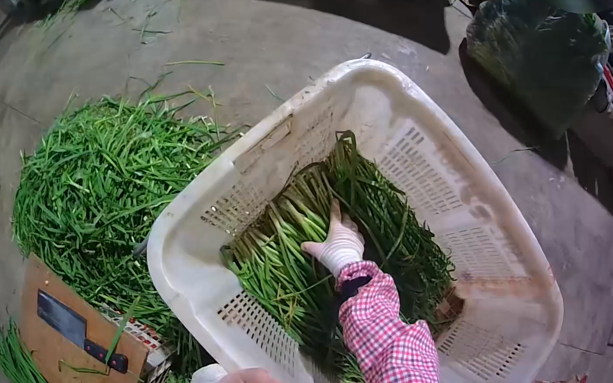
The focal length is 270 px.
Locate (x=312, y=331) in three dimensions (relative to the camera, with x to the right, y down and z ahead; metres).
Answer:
(0.022, 0.327, 0.571)

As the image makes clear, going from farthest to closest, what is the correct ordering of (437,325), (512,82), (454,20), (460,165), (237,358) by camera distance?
1. (454,20)
2. (512,82)
3. (437,325)
4. (460,165)
5. (237,358)

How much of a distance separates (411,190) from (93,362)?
752 mm

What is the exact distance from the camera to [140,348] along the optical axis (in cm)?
32.2

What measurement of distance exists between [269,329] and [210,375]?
24.6 centimetres

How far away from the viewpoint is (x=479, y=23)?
768 millimetres

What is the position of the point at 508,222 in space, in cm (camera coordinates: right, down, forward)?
(34.5, 4.7, 35.9)

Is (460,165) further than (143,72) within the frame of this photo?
No

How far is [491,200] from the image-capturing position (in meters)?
0.37

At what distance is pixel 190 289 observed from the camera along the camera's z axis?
32.0cm

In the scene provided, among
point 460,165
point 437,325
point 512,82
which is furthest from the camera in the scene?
point 512,82

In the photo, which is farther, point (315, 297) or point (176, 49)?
point (176, 49)

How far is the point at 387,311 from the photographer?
0.36 meters

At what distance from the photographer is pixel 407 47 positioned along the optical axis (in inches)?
34.21

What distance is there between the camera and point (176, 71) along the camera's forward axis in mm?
779

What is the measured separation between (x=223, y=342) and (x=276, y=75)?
73.4 cm

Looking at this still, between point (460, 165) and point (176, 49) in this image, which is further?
point (176, 49)

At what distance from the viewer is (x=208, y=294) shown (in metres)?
0.36

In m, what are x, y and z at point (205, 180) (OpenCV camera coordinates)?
(-0.126, -0.014, 0.323)

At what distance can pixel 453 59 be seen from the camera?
0.87 meters

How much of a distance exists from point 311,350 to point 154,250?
1.530 feet

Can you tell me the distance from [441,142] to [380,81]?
138 mm

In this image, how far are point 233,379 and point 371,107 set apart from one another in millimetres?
459
